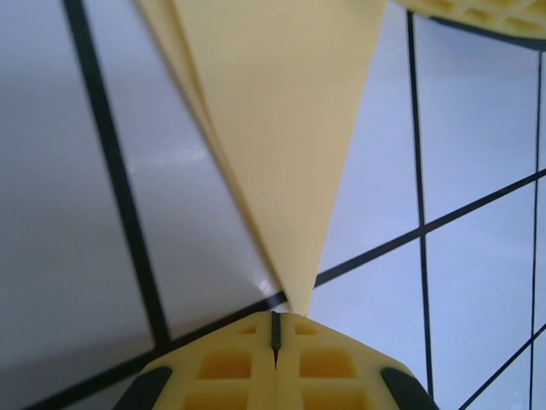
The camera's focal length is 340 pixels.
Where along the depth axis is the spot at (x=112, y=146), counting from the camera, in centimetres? 7.0 cm.
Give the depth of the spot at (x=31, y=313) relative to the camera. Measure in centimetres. 6.6 cm.
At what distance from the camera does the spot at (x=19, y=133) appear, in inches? 2.4 in.
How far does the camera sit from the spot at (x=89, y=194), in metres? 0.068 m.
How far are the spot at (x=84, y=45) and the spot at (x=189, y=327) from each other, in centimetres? 6.6 cm.
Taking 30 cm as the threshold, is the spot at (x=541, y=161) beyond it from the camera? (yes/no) No.
